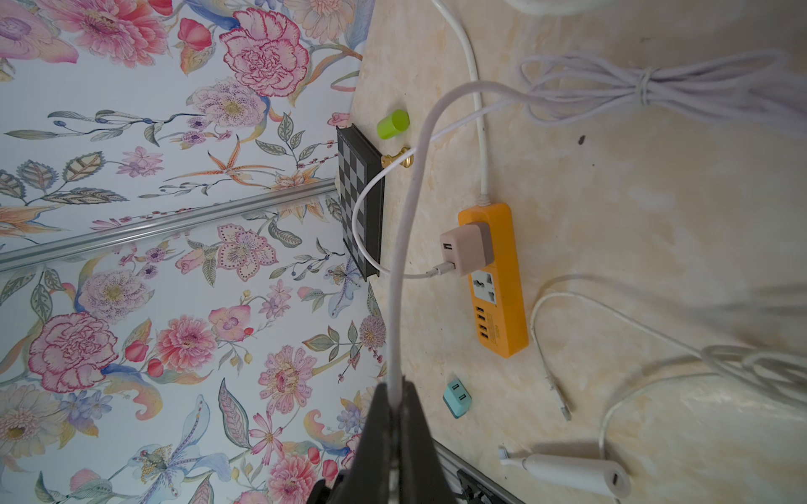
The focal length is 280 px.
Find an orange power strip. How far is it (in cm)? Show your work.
Location: (497, 298)
Endpoints: (469, 285), (519, 277)
Size in pixels = √((519 - 469)² + (285 - 277)²) = 51 px
Actual size ≈ 5.5 cm
Depth = focal length × actual size / size in pixels = 280 × 5.5 / 51 = 30.2 cm
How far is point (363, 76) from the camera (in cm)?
50.7
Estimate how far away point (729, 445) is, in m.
0.18
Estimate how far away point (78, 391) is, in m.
0.61
